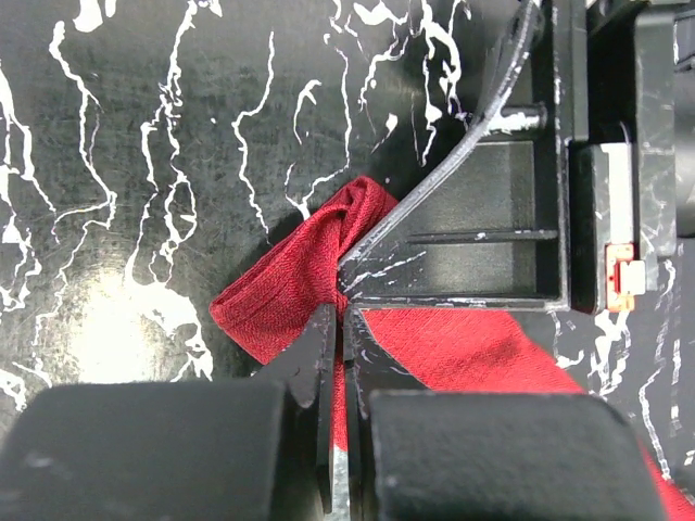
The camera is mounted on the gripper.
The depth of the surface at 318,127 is 7 inches.
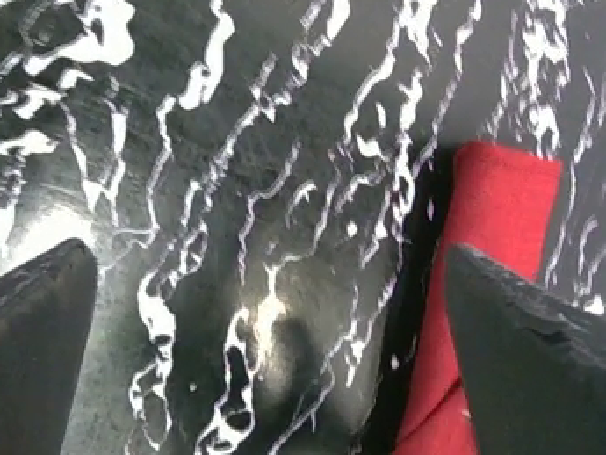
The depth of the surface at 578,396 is 3 inches.
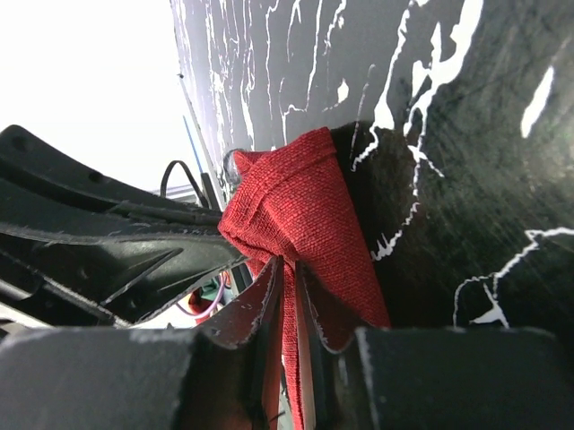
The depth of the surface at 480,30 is 2 inches.
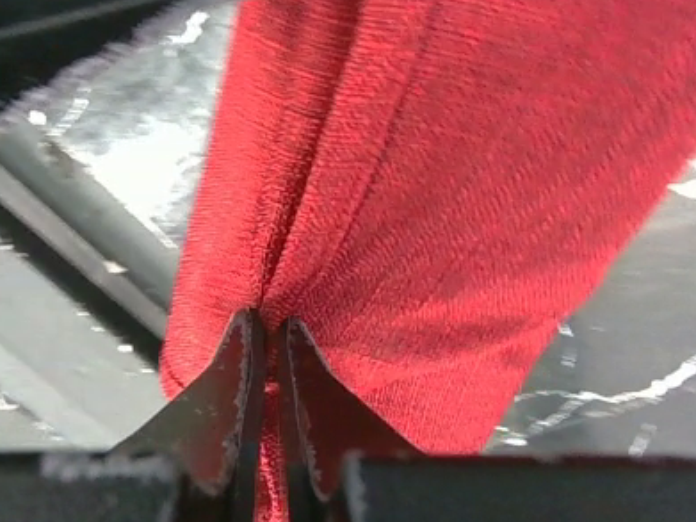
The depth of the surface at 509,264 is 5 inches.
